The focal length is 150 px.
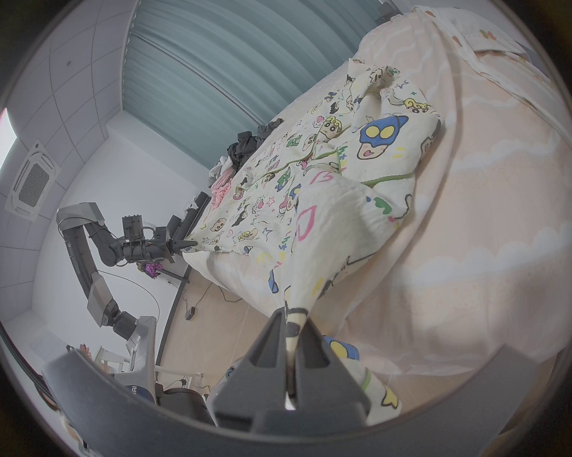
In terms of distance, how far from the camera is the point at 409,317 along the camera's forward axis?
0.217 feet

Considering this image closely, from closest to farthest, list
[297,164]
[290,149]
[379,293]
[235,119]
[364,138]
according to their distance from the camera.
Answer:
[379,293] → [364,138] → [297,164] → [290,149] → [235,119]

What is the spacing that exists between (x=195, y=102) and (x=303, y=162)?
7.532 ft

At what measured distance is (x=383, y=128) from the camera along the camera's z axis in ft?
0.372

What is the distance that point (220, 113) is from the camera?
159.7 centimetres

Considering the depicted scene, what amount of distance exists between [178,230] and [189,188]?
80.0cm

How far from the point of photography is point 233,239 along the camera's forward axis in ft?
1.035

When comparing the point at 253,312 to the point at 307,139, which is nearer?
the point at 307,139

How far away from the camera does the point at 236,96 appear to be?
138.3cm

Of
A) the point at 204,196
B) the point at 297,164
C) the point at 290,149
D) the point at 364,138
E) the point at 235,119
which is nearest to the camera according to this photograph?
the point at 364,138

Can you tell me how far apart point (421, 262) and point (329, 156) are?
141 millimetres

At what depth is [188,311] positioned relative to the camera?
5.060 feet

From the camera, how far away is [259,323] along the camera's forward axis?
2.458 feet

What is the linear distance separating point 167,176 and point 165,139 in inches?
28.74

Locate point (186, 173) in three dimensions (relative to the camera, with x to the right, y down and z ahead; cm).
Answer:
(-181.6, -102.2, 242.8)

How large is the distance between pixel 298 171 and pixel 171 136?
10.169ft

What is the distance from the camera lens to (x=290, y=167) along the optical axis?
0.917 ft

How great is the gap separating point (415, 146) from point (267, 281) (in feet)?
0.666

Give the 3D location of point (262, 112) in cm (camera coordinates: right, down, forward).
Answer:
(-27.3, -135.1, 151.1)

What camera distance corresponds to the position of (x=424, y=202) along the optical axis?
86 mm

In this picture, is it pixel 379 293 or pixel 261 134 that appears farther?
pixel 261 134

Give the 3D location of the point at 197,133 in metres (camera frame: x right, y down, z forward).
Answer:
(-1.367, -1.472, 1.941)

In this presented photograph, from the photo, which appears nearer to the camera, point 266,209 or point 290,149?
point 266,209
